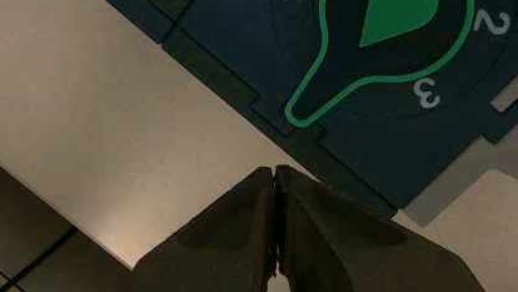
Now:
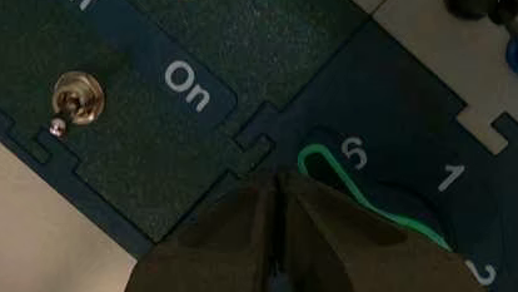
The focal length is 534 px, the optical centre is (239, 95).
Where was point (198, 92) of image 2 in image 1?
out of view
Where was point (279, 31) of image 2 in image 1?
out of view
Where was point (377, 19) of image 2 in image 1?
out of view
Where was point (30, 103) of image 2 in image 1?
out of view
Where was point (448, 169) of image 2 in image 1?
out of view
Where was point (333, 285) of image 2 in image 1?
on the gripper
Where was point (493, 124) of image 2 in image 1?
out of view
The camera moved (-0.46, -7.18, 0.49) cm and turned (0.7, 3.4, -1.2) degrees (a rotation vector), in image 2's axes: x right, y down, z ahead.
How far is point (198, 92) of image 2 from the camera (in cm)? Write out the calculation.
Same point in image 1: out of view, so can't triangulate
Depth by eye ≈ 15.9 cm
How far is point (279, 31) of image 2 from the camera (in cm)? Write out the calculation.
Same point in image 1: out of view, so can't triangulate
Depth by eye ≈ 15.1 cm
